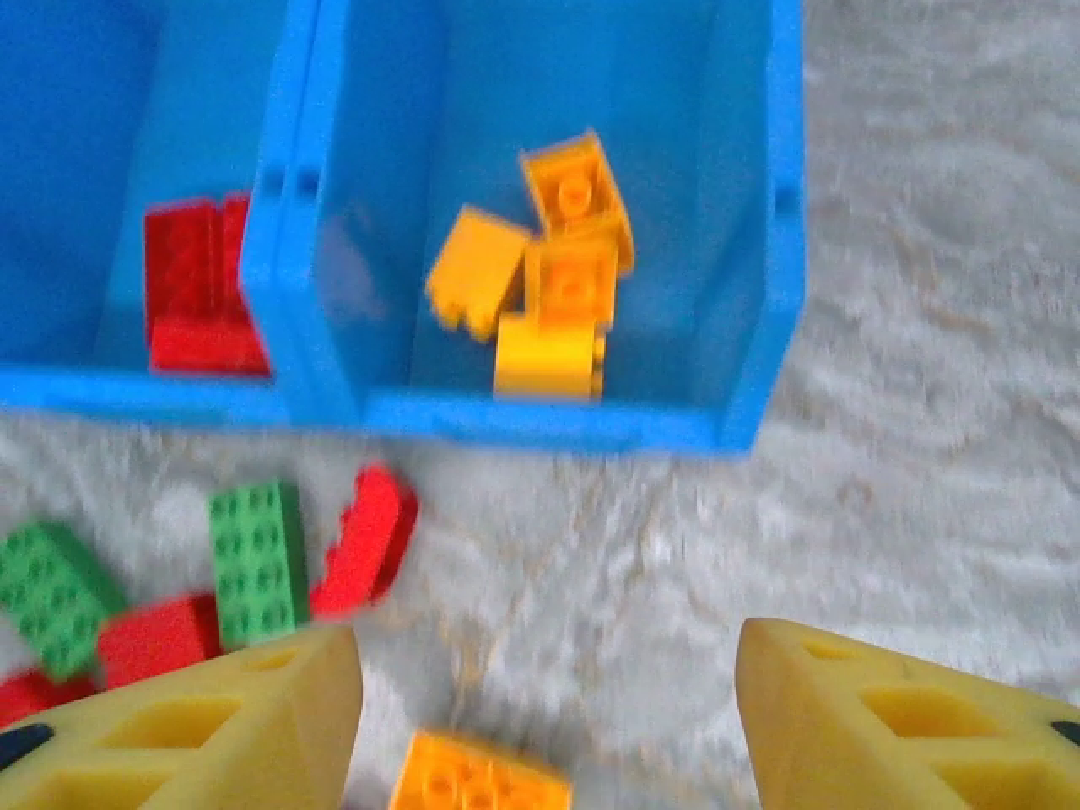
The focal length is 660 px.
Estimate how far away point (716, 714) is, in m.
0.27
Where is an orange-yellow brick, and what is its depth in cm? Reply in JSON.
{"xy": [451, 772], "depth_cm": 24.7}
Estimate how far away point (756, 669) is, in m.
0.09
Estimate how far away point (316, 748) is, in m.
0.08
